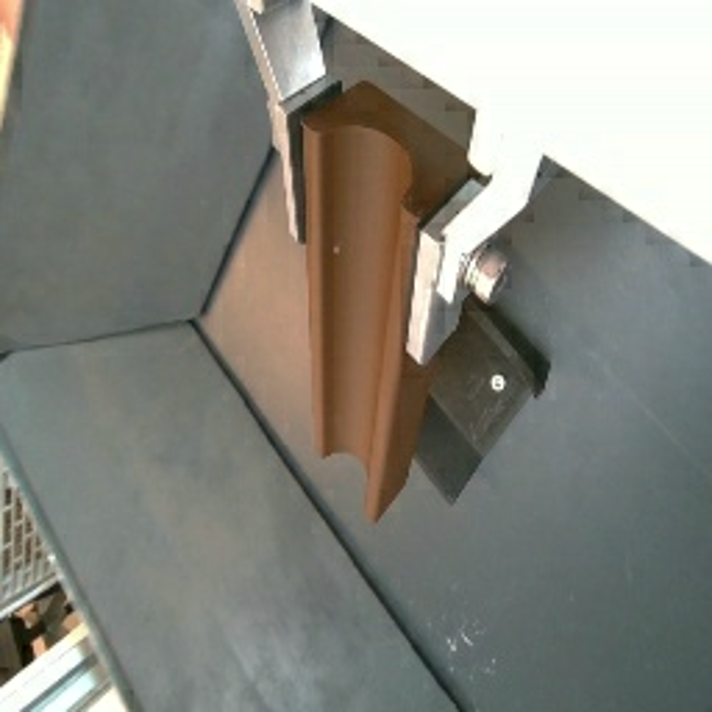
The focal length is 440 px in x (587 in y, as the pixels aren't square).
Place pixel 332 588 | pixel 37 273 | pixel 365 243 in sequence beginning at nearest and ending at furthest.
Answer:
pixel 365 243, pixel 332 588, pixel 37 273

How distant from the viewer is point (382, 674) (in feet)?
1.277

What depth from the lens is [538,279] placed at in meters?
0.327

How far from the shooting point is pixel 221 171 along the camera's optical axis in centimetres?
41.9

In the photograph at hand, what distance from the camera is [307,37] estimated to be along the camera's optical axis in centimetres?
12.8

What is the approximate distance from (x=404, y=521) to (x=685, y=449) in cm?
21.8

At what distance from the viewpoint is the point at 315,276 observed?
0.520ft

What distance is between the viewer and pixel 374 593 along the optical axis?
16.17 inches

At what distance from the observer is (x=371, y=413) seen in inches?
7.75

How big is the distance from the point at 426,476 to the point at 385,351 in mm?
254

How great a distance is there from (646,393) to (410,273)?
0.874 ft

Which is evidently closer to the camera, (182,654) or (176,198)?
(182,654)

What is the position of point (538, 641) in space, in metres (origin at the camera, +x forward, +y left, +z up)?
(0.354, -0.157, -0.176)

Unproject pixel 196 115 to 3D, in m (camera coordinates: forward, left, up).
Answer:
(0.395, 0.139, 0.165)

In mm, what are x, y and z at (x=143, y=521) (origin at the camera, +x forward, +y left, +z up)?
(423, 201, -122)

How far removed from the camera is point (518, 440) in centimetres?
34.5

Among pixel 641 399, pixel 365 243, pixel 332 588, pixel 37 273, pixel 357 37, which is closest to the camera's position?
pixel 365 243

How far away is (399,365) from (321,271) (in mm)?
38

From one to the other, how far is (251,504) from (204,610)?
0.082m

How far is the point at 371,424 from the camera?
201 millimetres

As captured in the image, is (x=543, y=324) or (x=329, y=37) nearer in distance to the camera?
(x=543, y=324)

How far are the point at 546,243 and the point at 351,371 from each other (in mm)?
208

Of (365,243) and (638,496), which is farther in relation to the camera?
(638,496)
